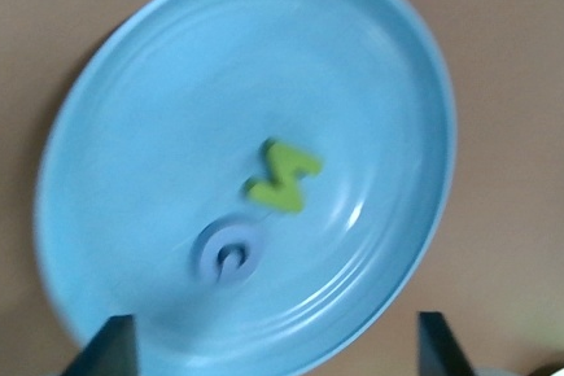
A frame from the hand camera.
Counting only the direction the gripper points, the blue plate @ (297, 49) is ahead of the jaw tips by 7.4 centimeters.
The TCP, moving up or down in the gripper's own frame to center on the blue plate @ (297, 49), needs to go 9.3 centimeters up.
